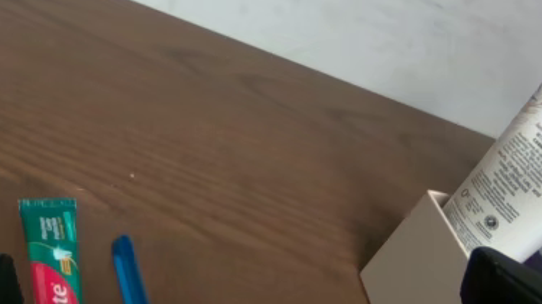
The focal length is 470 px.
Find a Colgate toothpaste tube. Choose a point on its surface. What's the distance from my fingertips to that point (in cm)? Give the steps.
Where the fingertips would meet: pixel (225, 275), depth ≈ 9.5 cm
Colgate toothpaste tube: pixel (48, 215), depth ≈ 28.3 cm
Ahead = object depth - fingertip depth = 28.3 - 9.5 = 18.8 cm
Right of the fingertips ≈ -10.9 cm
Down from the fingertips ≈ 3.0 cm
Distance = √(ahead² + right² + down²) = √(18.8² + (-10.9)² + 3.0²) = 21.9 cm
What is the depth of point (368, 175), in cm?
47.4
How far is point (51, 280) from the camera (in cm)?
24.3
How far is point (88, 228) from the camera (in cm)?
29.9
